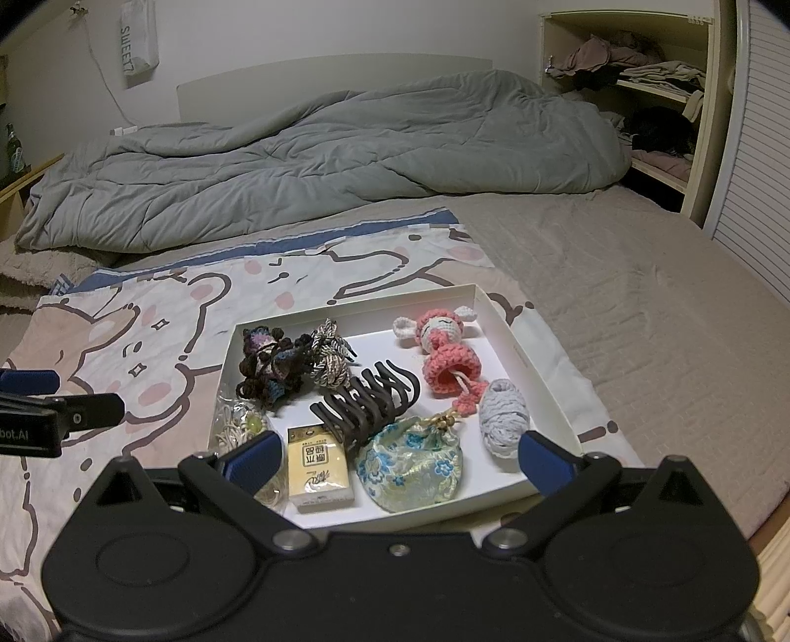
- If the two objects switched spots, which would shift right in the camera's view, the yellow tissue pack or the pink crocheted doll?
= the yellow tissue pack
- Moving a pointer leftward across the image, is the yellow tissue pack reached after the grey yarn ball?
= yes
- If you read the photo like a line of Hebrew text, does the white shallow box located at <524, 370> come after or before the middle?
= before
